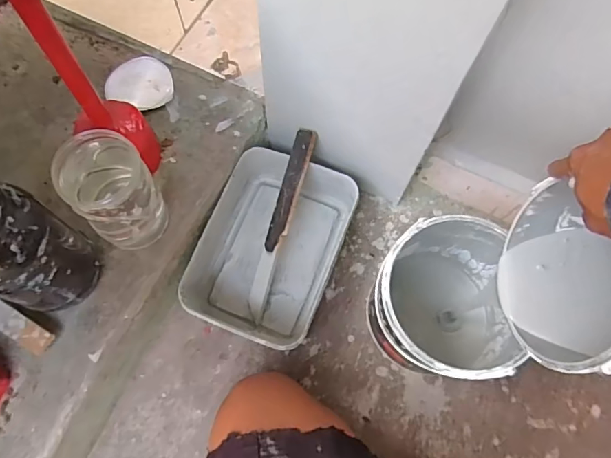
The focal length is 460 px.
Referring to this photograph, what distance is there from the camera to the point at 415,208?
29.94 inches

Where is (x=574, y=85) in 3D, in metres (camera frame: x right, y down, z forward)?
(0.286, -0.153, 0.511)

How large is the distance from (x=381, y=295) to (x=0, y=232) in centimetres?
40.7

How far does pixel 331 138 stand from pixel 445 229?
21.5 cm

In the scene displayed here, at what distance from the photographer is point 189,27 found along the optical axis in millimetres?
764

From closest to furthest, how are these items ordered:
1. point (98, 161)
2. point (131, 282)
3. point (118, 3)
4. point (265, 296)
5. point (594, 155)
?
1. point (594, 155)
2. point (98, 161)
3. point (131, 282)
4. point (265, 296)
5. point (118, 3)

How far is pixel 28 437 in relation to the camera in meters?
0.549

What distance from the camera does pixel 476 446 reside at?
0.656m

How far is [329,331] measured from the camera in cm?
70.5

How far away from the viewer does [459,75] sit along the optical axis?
0.464 m

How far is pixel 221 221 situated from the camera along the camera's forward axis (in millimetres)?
757

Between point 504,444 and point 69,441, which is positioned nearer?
point 69,441

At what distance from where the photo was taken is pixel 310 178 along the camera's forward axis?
73.6cm

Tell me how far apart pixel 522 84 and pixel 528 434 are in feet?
1.544

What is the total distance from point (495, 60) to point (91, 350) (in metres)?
0.596

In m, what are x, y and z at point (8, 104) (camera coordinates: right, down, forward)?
(-0.480, -0.202, 0.722)

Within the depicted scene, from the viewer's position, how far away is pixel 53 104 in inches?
28.54

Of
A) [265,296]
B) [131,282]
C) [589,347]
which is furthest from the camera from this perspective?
[265,296]

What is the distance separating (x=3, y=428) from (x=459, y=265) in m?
0.661

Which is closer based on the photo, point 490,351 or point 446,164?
point 490,351

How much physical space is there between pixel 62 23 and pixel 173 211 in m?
0.421

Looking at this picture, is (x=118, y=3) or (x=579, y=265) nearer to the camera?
(x=579, y=265)

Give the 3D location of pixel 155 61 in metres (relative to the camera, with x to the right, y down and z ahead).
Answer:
(-0.247, -0.276, 0.749)
